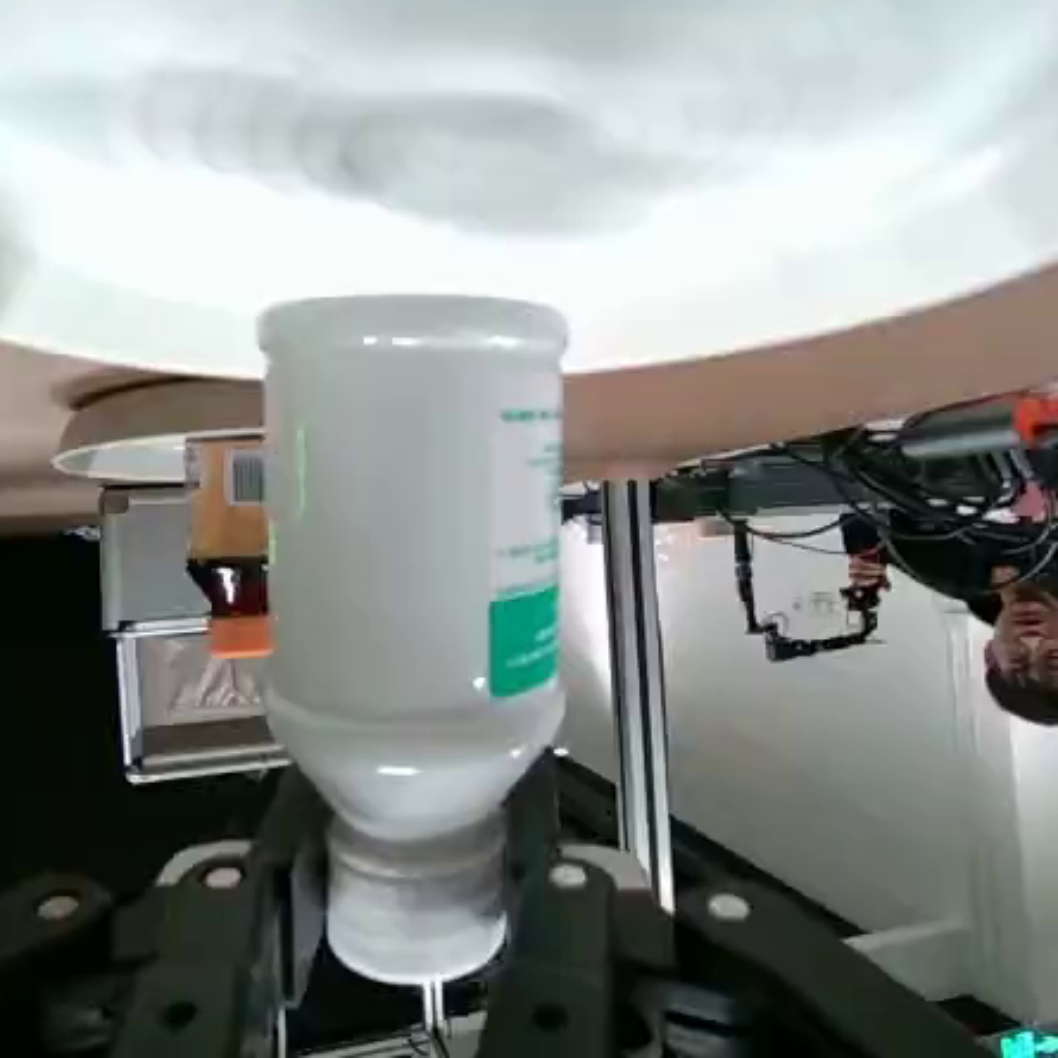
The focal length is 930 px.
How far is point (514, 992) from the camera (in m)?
0.08
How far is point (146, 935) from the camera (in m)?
0.10
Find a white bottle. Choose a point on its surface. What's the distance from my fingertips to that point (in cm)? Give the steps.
Where the fingertips would meet: at (423, 799), depth ≈ 15.6 cm
White bottle: at (412, 695), depth ≈ 11.9 cm
Ahead = object depth − fingertip depth = 11.9 − 15.6 = -3.7 cm
Right of the fingertips ≈ 0.0 cm
Down from the fingertips ≈ -2.5 cm
Straight-line distance = √(ahead² + right² + down²) = √((-3.7)² + 0.0² + (-2.5)²) = 4.5 cm
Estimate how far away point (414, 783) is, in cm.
12.0
